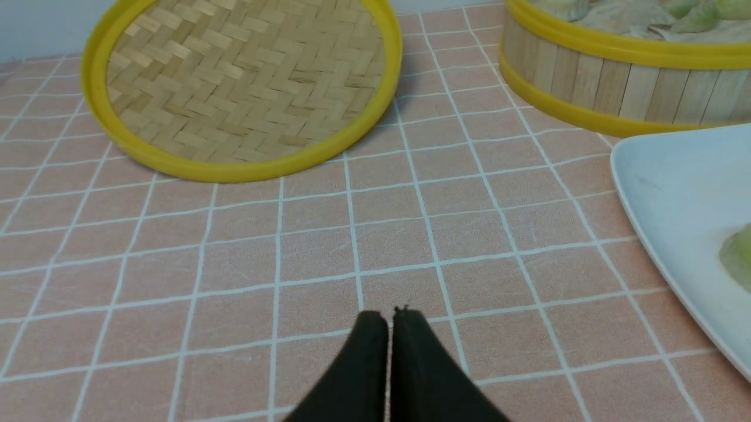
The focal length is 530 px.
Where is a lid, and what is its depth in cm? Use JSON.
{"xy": [240, 88], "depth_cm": 45.4}
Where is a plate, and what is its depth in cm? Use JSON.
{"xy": [675, 187], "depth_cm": 33.5}
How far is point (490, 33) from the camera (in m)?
0.535
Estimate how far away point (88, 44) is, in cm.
43.9
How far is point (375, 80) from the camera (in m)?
0.437
